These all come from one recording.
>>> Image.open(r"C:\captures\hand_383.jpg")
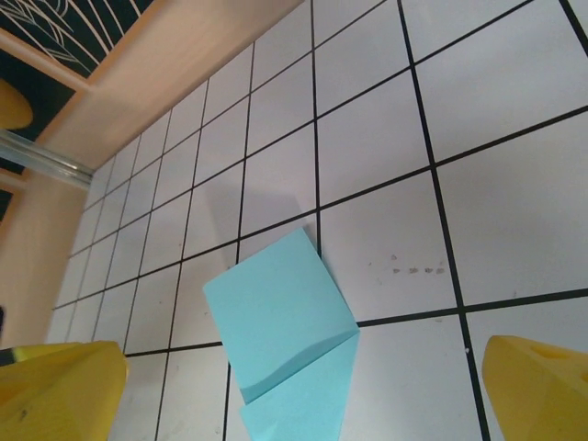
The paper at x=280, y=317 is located 18.6 centimeters from the end effector's fingertips.
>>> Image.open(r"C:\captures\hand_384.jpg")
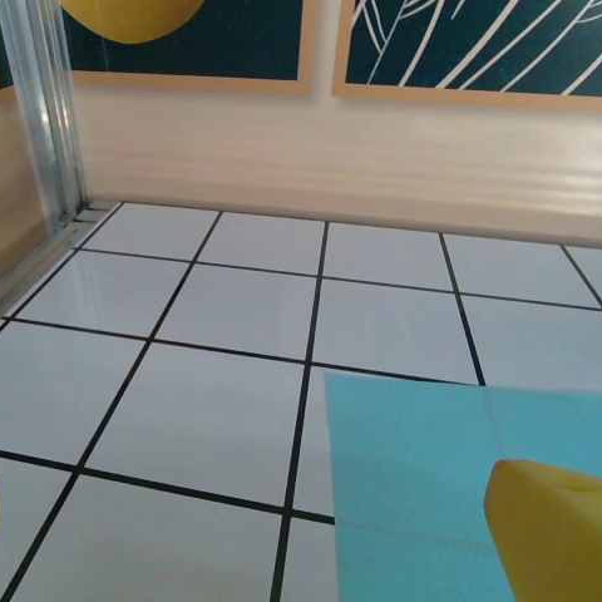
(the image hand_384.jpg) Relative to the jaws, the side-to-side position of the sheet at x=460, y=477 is 10.6 centimeters to the right.
